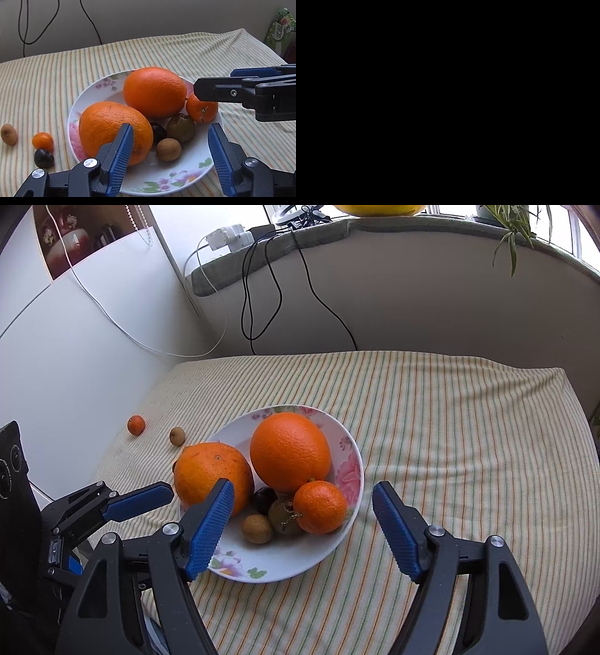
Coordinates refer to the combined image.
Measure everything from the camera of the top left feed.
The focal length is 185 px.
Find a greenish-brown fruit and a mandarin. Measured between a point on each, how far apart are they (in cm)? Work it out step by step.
Greenish-brown fruit: at (180, 127), depth ≈ 19.4 cm
Mandarin: at (201, 110), depth ≈ 19.4 cm
Difference in the image plane ≈ 3.0 cm
Depth difference = 19.4 - 19.4 = 0.0 cm
Distance = √(difference in the image plane² + depth difference²) = √(3.0² + 0.0²) = 3.0 cm
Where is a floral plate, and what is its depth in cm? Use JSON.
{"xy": [174, 182], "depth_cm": 14.6}
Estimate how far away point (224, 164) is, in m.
0.081
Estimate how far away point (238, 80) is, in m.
0.122
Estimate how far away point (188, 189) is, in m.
0.165
